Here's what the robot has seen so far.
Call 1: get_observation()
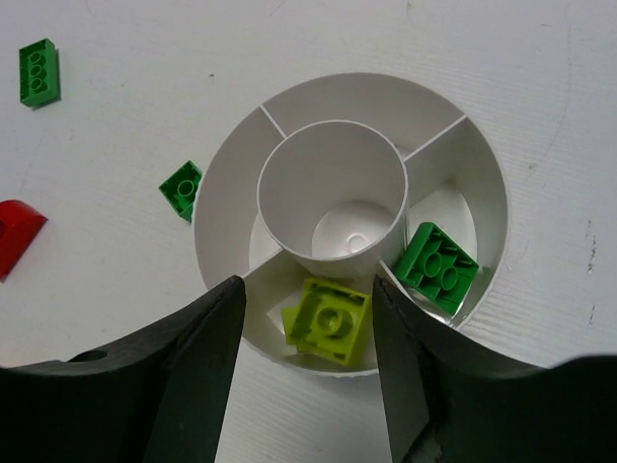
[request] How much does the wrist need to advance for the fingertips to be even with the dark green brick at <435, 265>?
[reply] about 37 mm
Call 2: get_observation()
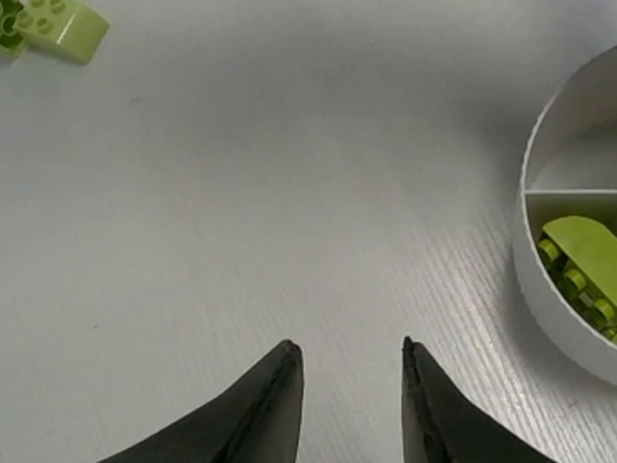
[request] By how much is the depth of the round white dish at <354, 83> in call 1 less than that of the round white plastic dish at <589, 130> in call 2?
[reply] 125 mm
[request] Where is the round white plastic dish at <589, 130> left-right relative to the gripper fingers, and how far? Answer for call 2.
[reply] 113 mm right
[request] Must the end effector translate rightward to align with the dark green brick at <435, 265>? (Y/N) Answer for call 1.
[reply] Y
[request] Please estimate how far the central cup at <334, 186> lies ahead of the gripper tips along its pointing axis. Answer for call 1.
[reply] about 83 mm
